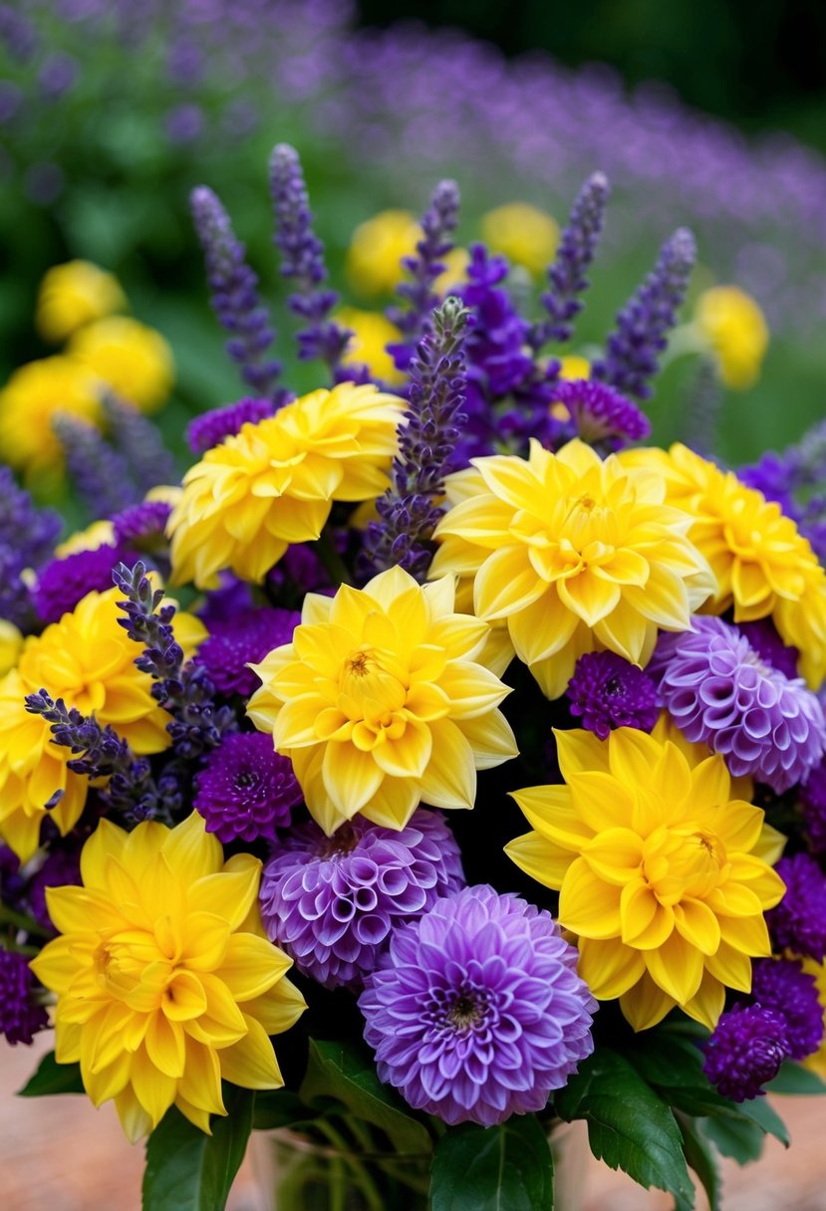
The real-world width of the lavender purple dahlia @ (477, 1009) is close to 7.9 cm.
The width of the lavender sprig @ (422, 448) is 1.9 cm.
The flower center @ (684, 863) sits 67.1 cm from the camera.
